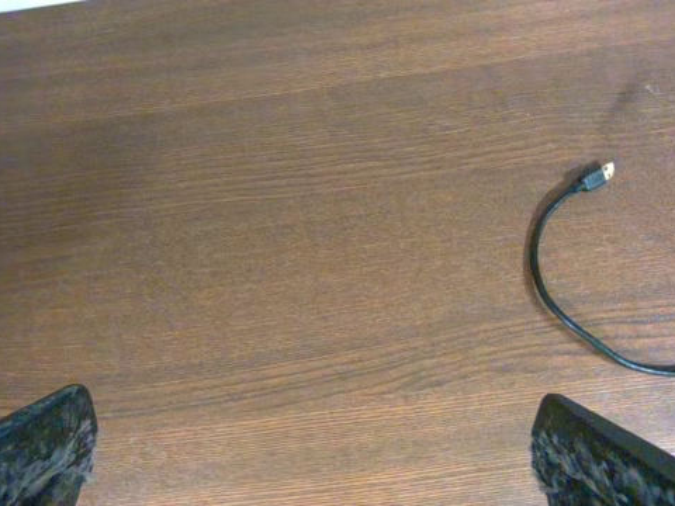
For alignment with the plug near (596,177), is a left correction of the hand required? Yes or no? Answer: no
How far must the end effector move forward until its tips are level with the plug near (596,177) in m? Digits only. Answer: 0.292
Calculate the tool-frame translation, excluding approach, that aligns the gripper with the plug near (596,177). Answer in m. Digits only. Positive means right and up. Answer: (0.225, -0.035)
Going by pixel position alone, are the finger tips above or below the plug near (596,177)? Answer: below
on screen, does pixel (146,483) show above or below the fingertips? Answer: below
